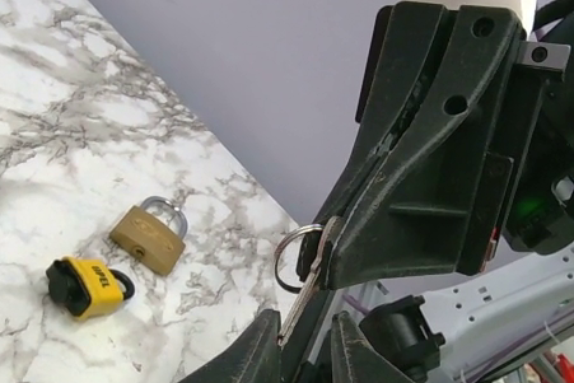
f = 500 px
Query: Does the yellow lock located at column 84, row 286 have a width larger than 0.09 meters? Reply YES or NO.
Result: NO
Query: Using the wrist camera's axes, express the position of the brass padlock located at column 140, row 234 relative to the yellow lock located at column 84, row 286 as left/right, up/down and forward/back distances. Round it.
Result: 0.01 meters to the right; 0.05 meters up; 0.10 meters forward
